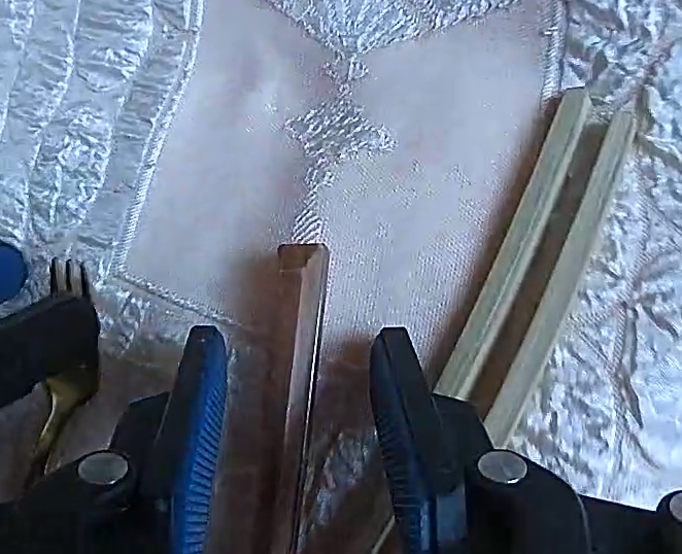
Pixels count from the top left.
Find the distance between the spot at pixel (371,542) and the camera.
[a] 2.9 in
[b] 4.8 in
[b] 4.8 in
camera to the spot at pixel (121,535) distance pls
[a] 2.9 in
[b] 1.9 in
[a] 2.9 in
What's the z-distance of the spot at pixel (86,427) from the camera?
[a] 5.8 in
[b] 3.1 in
[a] 5.8 in
